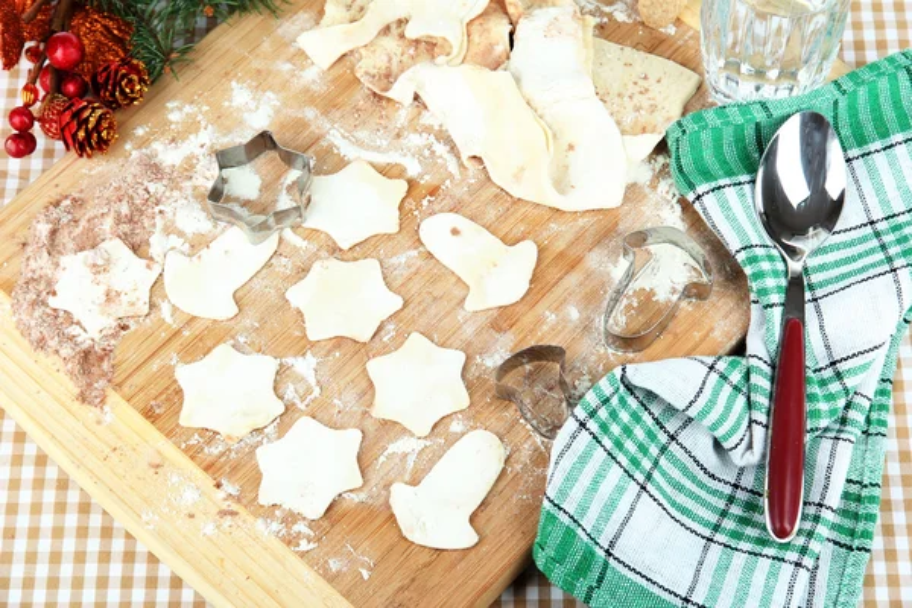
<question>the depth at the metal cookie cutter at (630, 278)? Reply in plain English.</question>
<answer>The photo places the metal cookie cutter at (630, 278) at a depth of 0.868 metres.</answer>
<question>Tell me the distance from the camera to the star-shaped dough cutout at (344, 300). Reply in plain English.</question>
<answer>The distance between the lens and the star-shaped dough cutout at (344, 300) is 0.865 metres.</answer>
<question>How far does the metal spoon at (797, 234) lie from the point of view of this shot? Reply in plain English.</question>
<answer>From the look of it, the metal spoon at (797, 234) is 0.865 metres from the camera.</answer>
